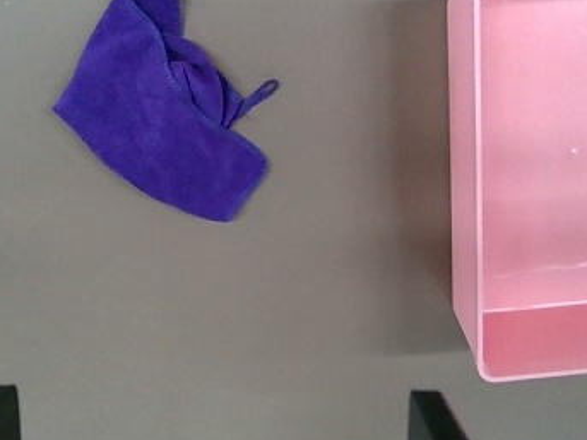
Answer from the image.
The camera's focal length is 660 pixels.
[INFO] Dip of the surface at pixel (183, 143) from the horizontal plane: 9 degrees
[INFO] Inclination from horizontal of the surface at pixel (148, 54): 19 degrees
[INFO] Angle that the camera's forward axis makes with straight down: 18 degrees
